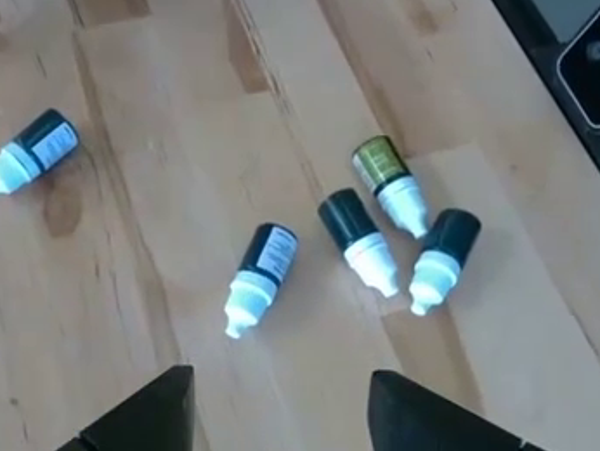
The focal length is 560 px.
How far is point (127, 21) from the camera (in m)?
0.292
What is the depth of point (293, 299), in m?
0.239
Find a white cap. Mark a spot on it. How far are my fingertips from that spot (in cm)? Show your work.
Where the fingertips would meet: at (293, 397), depth ~ 11.0 cm
White cap: at (436, 267), depth ~ 23.1 cm
Forward = object depth - fingertip depth = 23.1 - 11.0 = 12.1 cm
Right of the fingertips ~ 7.0 cm
Down from the fingertips ~ -3.2 cm
Distance = sqrt(forward**2 + right**2 + down**2) = sqrt(12.1**2 + 7.0**2 + (-3.2)**2) = 14.3 cm
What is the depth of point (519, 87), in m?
0.288
